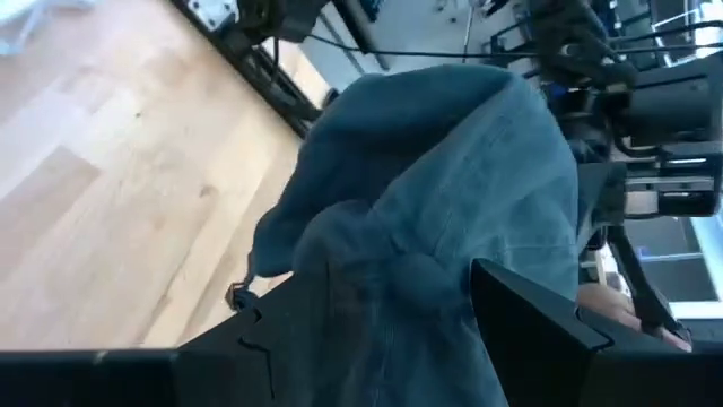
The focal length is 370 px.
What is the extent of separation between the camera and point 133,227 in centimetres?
45.9

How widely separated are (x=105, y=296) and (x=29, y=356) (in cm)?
47.5

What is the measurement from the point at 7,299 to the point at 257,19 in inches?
18.92

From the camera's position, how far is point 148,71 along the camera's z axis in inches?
20.37

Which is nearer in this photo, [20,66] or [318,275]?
[318,275]

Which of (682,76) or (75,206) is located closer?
(682,76)

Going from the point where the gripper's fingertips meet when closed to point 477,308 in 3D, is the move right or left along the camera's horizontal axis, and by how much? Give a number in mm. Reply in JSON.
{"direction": "right", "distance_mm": 21}

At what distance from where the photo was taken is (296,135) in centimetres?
74.0

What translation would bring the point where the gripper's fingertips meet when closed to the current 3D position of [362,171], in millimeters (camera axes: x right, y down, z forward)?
(-11, -32, 22)

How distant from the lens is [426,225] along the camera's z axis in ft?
0.341

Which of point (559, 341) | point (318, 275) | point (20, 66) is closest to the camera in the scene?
point (559, 341)

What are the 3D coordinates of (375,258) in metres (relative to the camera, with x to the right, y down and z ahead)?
(0.003, 0.014, 0.103)

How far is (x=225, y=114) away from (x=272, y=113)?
0.359 ft

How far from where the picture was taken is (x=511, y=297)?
8.2cm

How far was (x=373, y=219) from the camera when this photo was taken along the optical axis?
0.105 m

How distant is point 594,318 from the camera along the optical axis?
2.71 inches

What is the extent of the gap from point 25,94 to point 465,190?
1.684 ft

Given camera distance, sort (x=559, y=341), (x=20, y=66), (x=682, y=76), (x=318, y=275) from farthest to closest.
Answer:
(x=20, y=66), (x=682, y=76), (x=318, y=275), (x=559, y=341)

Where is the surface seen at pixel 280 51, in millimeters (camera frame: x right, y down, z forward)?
(-167, -311, 726)

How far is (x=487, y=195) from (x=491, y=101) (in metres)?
0.030

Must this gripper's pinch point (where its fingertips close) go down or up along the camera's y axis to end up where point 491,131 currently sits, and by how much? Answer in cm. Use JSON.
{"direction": "up", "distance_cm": 4.3}

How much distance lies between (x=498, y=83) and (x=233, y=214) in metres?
0.529

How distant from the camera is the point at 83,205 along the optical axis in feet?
1.381

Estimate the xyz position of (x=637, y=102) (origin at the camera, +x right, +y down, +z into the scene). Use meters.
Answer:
(0.240, -0.092, 0.317)

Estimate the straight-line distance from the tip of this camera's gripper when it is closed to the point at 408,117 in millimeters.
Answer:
51

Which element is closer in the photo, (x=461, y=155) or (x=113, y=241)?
(x=461, y=155)

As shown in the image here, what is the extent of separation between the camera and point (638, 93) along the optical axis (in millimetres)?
319
